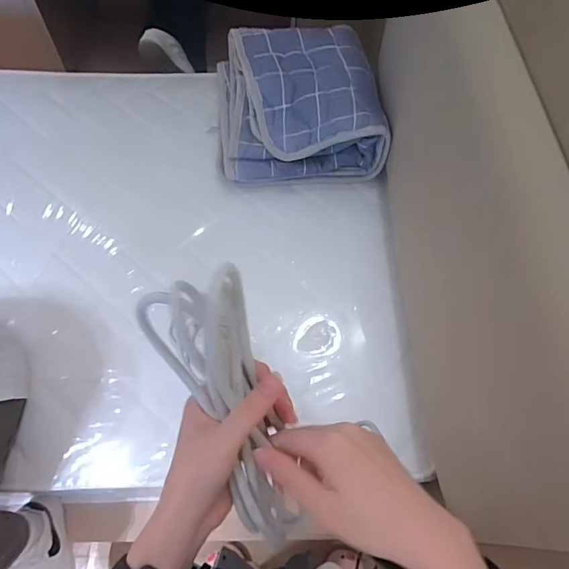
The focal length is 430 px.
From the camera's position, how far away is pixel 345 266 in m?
0.98

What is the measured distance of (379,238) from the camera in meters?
1.01

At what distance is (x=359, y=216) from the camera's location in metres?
1.05

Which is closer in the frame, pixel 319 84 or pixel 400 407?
pixel 400 407

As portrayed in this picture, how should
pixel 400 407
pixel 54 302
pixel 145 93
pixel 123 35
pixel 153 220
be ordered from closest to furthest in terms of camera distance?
pixel 400 407 < pixel 54 302 < pixel 153 220 < pixel 145 93 < pixel 123 35

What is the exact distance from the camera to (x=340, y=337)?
35.10 inches

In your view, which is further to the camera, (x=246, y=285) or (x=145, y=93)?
(x=145, y=93)

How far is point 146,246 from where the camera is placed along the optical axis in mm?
990

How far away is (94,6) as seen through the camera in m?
1.64

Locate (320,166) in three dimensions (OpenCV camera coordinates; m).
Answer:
(0.088, -0.290, 1.062)

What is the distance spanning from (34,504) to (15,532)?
194mm

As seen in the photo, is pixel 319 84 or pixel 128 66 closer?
pixel 319 84

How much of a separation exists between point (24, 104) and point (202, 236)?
0.72m

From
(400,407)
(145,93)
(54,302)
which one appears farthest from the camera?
(145,93)

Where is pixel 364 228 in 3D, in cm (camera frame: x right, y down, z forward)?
(19.0, -13.4, 102.7)

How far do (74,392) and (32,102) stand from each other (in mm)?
872

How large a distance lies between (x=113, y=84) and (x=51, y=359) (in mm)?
842

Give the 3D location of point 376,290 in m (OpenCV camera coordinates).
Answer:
(0.200, 0.012, 0.933)

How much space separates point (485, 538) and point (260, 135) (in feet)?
2.92

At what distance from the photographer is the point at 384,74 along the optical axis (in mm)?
1088

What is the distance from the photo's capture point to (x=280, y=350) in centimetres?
88.1

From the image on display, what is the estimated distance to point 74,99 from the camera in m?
1.27

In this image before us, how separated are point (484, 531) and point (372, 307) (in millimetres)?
450
